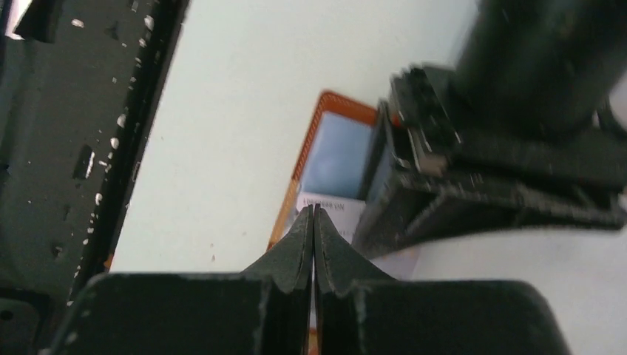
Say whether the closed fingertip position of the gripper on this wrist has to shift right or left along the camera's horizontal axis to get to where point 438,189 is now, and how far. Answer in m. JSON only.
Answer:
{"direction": "right", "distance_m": 0.049}

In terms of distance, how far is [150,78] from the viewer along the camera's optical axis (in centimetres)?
17.3

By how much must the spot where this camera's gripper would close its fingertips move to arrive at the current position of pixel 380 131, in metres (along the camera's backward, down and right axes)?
(-0.022, -0.042, 0.036)

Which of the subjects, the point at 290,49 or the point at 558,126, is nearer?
the point at 558,126

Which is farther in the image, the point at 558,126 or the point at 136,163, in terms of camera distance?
the point at 136,163

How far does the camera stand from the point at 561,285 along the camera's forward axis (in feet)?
0.876

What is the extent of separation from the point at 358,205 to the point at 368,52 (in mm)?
95

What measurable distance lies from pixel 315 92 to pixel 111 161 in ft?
0.402

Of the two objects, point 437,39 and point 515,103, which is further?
point 437,39

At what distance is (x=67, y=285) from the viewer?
7.26 inches

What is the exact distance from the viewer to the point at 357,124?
20.0cm

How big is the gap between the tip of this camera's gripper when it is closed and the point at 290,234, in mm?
44

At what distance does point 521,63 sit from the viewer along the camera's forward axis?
0.109 m

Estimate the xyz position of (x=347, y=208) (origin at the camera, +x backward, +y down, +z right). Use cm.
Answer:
(-20.2, 1.9, 1.9)

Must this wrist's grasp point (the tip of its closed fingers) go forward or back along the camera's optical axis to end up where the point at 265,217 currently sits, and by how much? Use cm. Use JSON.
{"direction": "forward", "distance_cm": 5.3}

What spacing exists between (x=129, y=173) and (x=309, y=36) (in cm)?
13.0

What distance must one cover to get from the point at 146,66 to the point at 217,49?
3.9 centimetres

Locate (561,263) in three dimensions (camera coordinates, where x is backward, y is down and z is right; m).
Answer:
(-0.262, 0.071, 0.204)

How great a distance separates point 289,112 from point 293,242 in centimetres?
11.0

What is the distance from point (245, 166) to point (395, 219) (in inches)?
3.69

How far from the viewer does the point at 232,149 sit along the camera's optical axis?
190mm

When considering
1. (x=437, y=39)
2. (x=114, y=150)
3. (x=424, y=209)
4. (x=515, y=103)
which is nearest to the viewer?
(x=515, y=103)

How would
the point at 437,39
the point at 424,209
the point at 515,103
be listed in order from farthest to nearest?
the point at 437,39
the point at 424,209
the point at 515,103

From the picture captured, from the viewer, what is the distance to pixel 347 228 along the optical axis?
202mm

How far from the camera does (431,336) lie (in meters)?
0.030

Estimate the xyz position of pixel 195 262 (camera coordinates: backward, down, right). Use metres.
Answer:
(-0.199, 0.053, -0.076)

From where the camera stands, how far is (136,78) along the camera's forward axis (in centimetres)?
17.0
